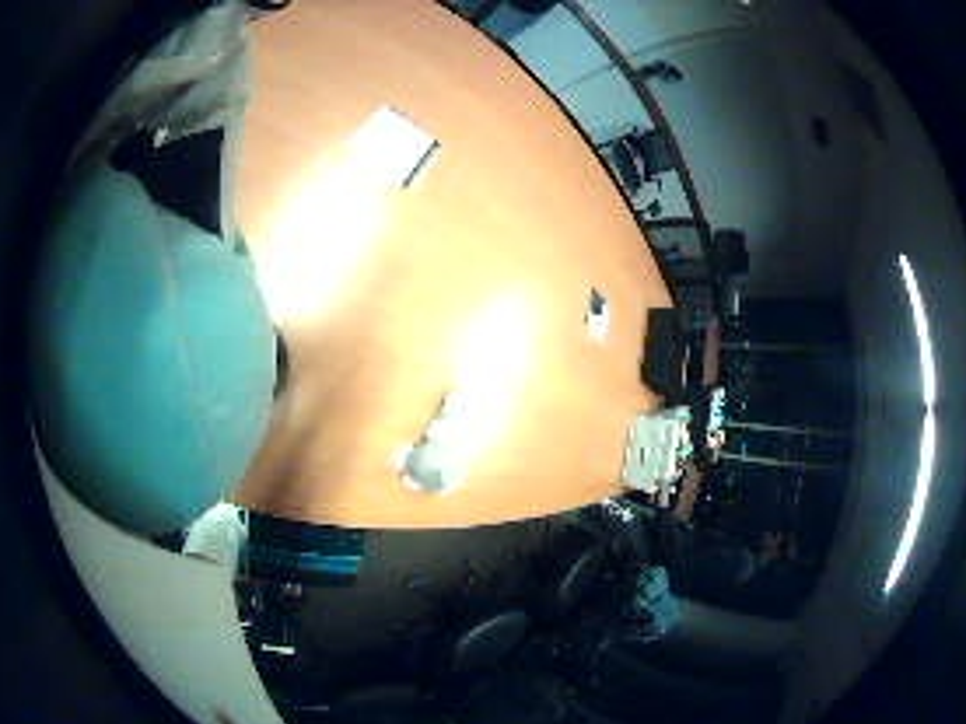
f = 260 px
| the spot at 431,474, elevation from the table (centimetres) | 8.5 |
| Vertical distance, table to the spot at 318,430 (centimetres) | 0.0 |
